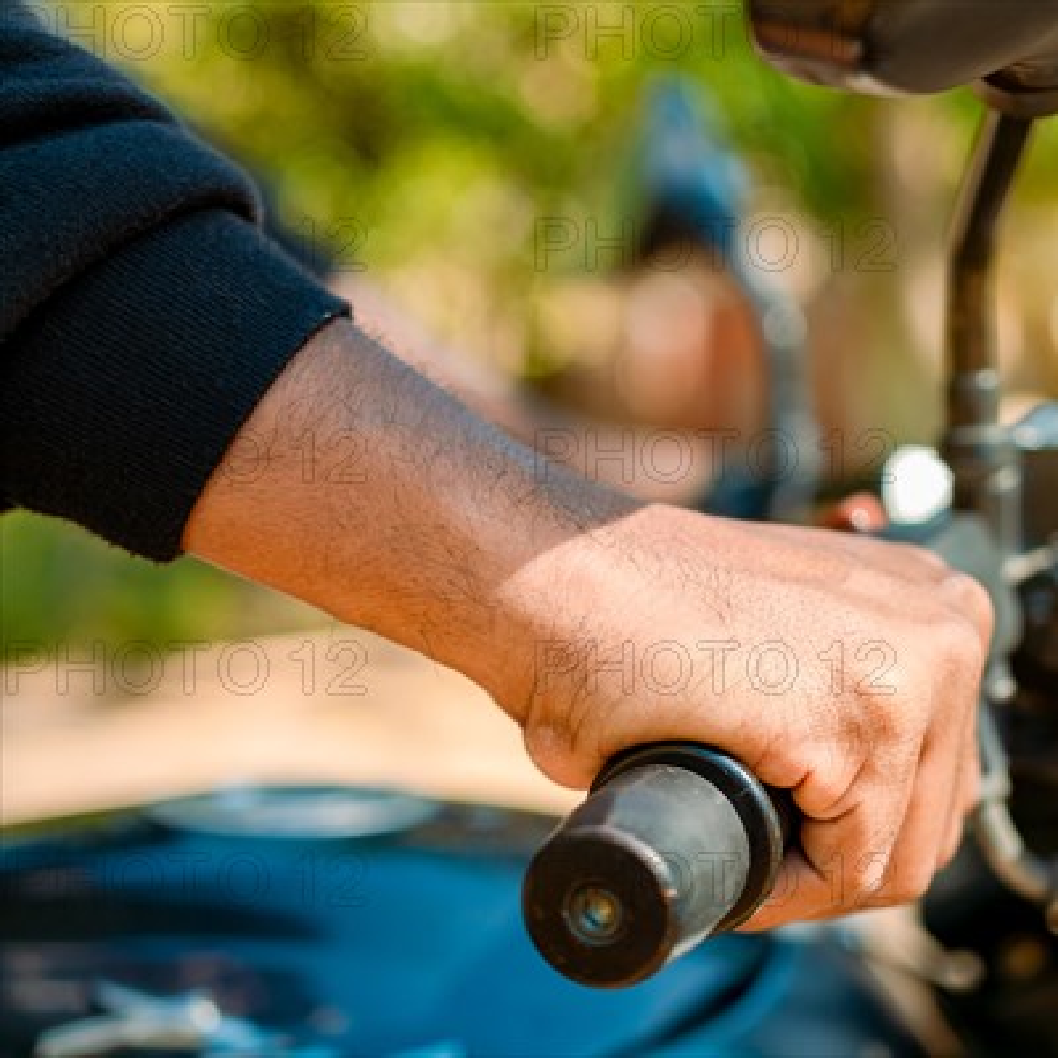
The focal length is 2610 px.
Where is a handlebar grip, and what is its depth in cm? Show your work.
Location: (654, 863)
Edge pixels: (538, 948), (760, 784)
Span in pixels = sqrt((760 - 538)**2 + (948 - 784)**2) = 276 px
Actual span ~ 5.7 cm
Depth = focal length * actual span / span in pixels = 2610 * 5.7 / 276 = 53.9 cm
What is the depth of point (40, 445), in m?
0.628
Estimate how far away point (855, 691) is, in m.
0.607
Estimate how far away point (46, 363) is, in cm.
62.2
